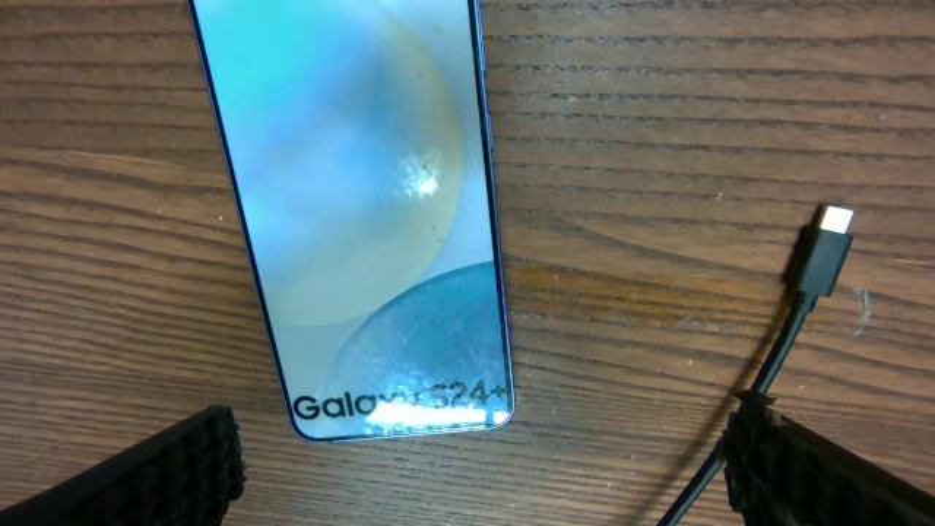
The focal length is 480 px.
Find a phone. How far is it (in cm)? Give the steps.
Pixel: (348, 97)
Edge pixels: (241, 223), (494, 201)
Size in the image = √((494 - 241)² + (223 - 201)²) = 254 px
Real size ≈ 7.4 cm
Depth = focal length · real size / size in the image = 480 · 7.4 / 254 = 14.0 cm
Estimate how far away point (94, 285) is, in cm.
15.2
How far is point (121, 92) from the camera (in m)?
0.14
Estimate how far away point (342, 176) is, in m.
0.13
